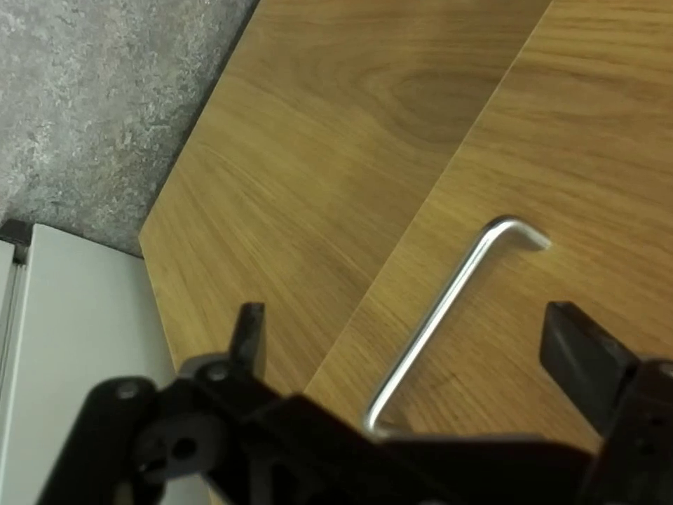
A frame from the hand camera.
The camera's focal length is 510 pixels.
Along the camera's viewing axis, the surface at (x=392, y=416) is 241 millimetres out.
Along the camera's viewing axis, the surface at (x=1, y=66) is 736 millimetres out.
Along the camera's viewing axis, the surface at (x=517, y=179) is 235 millimetres out.
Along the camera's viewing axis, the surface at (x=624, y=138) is 204 millimetres out.
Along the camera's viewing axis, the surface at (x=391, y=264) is 280 millimetres out.
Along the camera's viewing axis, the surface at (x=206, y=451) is 115 millimetres out.
